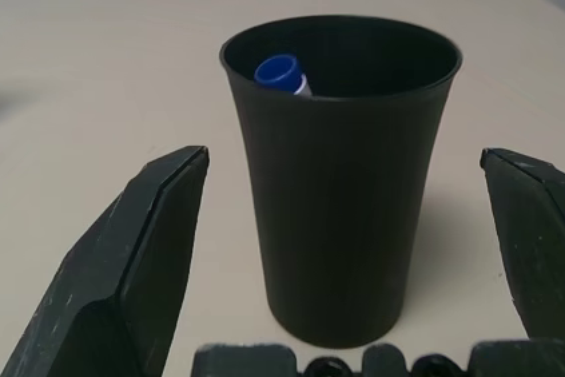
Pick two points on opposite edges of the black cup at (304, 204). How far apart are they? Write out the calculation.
Real size: about 13.1 cm
Edge pixels: (277, 319), (351, 16)
Apparent size = sqrt((351 - 277)^2 + (319 - 16)^2) = 312 px
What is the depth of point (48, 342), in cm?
7.1
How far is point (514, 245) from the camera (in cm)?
10.8
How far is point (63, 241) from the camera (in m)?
0.273
